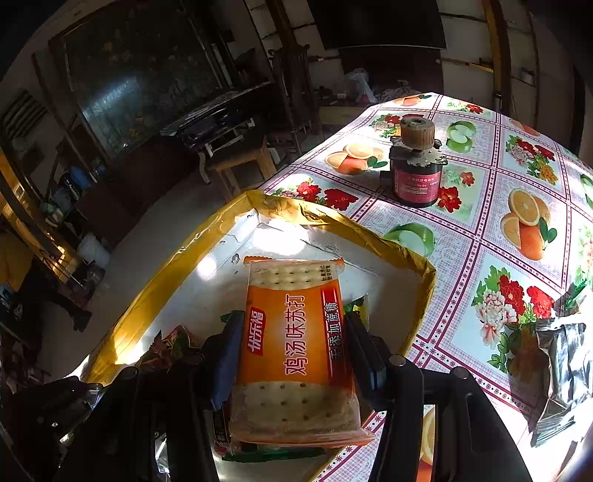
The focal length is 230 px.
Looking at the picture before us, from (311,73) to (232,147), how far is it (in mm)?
1698

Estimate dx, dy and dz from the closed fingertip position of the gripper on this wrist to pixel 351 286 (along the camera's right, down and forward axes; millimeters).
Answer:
(47, -12, 51)

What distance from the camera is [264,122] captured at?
1.512m

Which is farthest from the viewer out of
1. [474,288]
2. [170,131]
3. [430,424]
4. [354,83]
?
[354,83]

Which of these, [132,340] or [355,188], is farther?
[355,188]

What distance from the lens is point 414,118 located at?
0.162m

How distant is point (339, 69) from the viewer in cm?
182.8

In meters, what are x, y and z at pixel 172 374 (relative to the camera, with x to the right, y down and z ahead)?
(-0.042, 0.041, 0.063)

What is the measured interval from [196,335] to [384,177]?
254 mm

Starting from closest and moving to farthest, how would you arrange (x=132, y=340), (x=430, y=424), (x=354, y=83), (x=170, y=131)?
(x=430, y=424)
(x=132, y=340)
(x=170, y=131)
(x=354, y=83)

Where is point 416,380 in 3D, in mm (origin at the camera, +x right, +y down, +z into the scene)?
(42, 42, 60)

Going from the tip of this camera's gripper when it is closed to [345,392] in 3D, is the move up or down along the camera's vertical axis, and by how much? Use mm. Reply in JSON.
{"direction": "down", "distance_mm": 26}

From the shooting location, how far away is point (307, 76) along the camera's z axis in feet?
3.819

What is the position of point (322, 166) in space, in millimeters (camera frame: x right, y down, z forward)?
(42, -124, 297)

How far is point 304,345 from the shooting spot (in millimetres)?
102

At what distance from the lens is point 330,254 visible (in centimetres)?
20.2

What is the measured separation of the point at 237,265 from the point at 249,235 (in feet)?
0.121

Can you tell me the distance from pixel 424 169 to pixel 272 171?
1.397 metres

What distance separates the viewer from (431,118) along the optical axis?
0.285 m

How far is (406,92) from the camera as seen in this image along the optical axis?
4.866ft

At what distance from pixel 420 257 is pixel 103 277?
269.4cm

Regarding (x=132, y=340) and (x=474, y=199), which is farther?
(x=474, y=199)

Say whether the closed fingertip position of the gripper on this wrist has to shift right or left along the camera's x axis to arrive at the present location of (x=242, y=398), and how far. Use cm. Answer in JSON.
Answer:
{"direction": "left", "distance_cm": 2.4}

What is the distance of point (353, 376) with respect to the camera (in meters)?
0.093

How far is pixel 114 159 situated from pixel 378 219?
286.9 centimetres

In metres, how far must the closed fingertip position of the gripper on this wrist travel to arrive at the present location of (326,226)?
0.090

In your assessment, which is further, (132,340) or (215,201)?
(215,201)
